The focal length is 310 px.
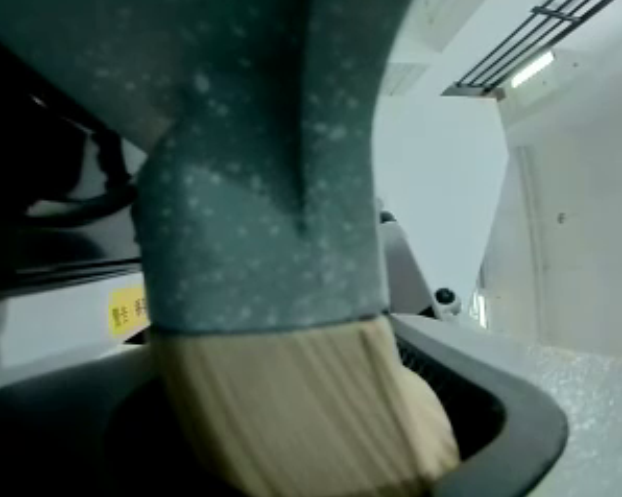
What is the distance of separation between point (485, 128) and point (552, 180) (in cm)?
241.8

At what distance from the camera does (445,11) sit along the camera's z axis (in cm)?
201.6

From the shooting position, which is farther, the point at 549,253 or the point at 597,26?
the point at 549,253

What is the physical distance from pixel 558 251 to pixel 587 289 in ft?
2.750

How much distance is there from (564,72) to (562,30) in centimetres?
193.1

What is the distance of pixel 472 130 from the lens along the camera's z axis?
3211mm

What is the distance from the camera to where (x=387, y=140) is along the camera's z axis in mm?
3152

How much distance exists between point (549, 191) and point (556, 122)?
4.121ft

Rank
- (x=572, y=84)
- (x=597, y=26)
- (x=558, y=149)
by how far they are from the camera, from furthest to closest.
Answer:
1. (x=558, y=149)
2. (x=572, y=84)
3. (x=597, y=26)

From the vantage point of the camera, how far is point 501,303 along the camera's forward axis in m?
6.485

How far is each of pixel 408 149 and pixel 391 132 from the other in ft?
0.863

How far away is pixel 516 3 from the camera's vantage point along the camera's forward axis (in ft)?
4.792

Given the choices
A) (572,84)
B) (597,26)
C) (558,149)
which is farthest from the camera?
(558,149)

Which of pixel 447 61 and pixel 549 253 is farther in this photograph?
pixel 549 253

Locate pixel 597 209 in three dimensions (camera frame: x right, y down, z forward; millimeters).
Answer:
(4284, -341, 3650)

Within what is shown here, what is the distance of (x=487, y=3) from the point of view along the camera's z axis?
1.505 metres

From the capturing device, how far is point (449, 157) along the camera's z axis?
10.625 ft

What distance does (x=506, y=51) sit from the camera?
232.4cm

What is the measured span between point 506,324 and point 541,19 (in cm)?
641.1

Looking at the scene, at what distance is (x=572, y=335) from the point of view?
4.535 m

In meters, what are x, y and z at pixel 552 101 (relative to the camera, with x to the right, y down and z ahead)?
(3.530, -1.983, 3.460)

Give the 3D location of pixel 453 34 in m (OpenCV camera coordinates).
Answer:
(1.149, -1.680, 1.970)
